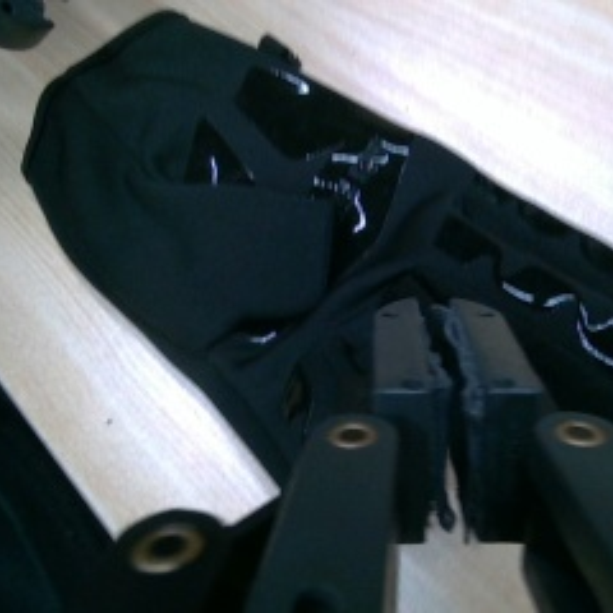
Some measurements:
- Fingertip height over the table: 1.4in
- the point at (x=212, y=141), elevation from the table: 0.6in
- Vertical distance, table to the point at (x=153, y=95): 0.7in
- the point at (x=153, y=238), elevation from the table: 0.6in
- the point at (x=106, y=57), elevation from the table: 0.7in
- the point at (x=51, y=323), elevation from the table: 0.0in
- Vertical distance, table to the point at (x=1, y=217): 0.0in
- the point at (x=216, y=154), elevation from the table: 0.6in
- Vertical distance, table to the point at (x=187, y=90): 0.6in
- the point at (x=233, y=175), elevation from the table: 0.6in
